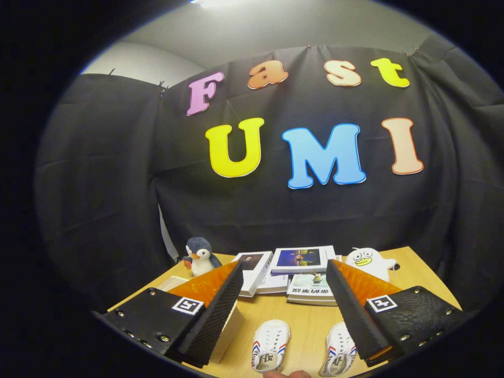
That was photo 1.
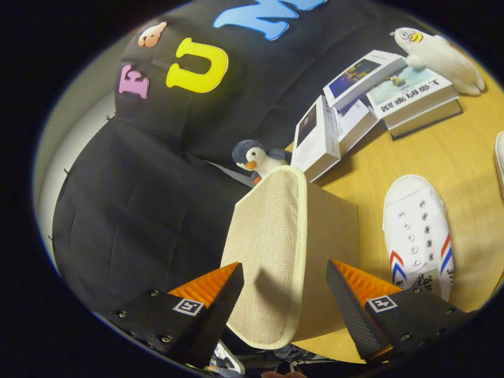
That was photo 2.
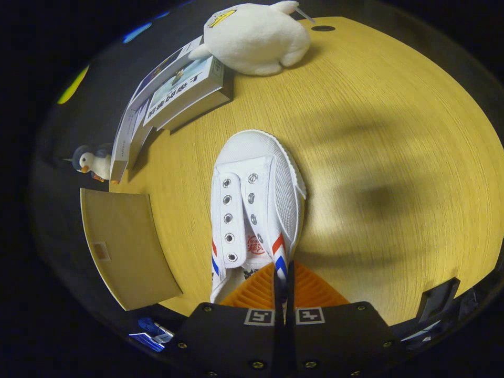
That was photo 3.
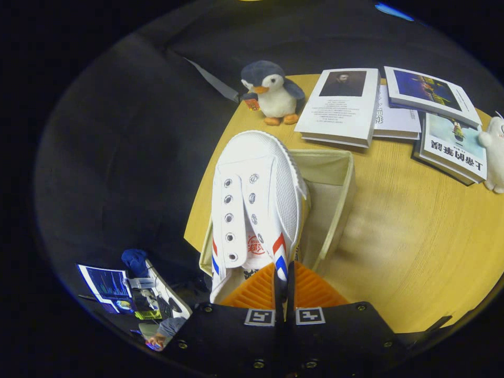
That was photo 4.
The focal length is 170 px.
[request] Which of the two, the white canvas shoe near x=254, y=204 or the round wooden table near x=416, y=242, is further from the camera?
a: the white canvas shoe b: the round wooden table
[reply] b
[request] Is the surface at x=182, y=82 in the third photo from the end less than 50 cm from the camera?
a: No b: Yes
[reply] a
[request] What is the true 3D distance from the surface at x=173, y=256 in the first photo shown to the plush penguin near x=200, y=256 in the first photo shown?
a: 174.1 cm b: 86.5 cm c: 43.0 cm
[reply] b
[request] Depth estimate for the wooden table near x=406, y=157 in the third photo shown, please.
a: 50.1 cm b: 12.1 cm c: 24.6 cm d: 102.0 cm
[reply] b
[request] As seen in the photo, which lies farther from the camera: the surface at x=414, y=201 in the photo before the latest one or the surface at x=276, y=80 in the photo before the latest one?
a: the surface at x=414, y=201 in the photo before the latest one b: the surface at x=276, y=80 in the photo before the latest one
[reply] b
